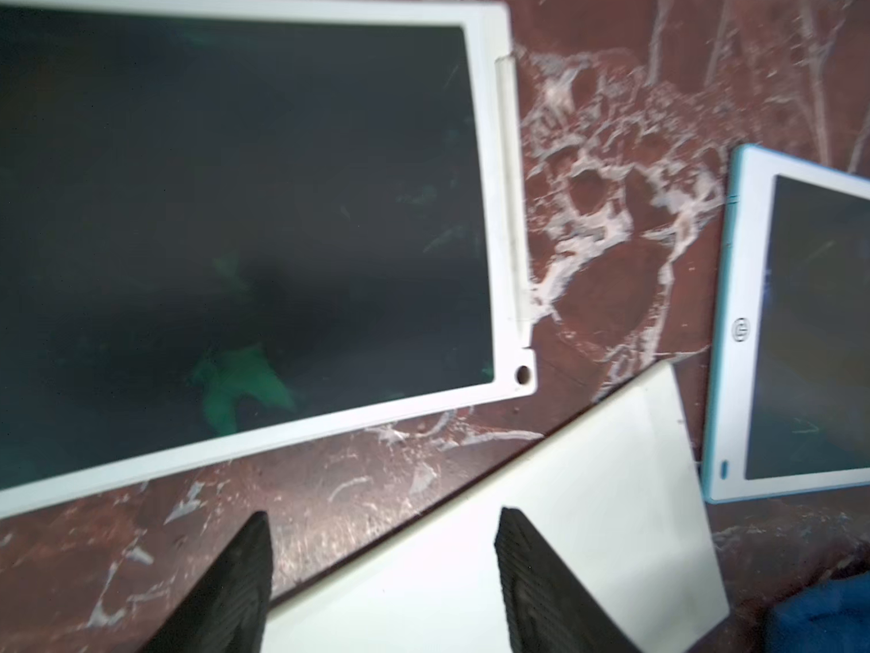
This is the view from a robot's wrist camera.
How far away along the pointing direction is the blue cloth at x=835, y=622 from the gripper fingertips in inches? In the gripper's forward direction, the gap from the tips to the blue cloth at x=835, y=622 measures 2.7 inches.
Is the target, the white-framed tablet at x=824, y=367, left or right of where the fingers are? Relative to the end effector, the white-framed tablet at x=824, y=367 falls on the right.
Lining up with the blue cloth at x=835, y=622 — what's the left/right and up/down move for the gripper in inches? In the plane perpendicular to the gripper's axis, the tool must move to align with the blue cloth at x=835, y=622 by 11.1 inches right and 7.3 inches down.
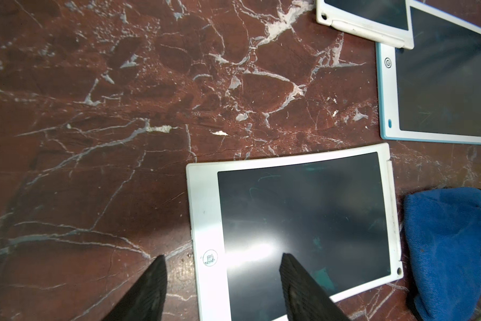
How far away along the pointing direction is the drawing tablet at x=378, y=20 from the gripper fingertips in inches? In the gripper's forward direction, the gap from the tips to the drawing tablet at x=378, y=20 measures 8.4 inches.
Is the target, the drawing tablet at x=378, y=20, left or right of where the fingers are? Relative to the end effector, the drawing tablet at x=378, y=20 falls on the right.
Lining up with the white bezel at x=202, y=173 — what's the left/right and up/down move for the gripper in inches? In the plane perpendicular to the gripper's axis, the tool must move to align with the white bezel at x=202, y=173 by 0.8 inches left and 0.2 inches up.
